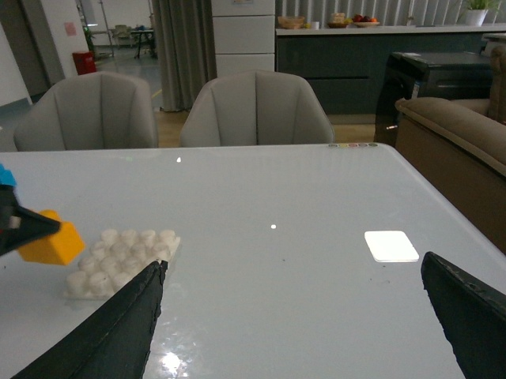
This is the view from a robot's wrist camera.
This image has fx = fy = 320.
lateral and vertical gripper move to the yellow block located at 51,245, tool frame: 0.227 m to the left; 0.150 m down
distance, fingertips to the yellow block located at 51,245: 0.331 m
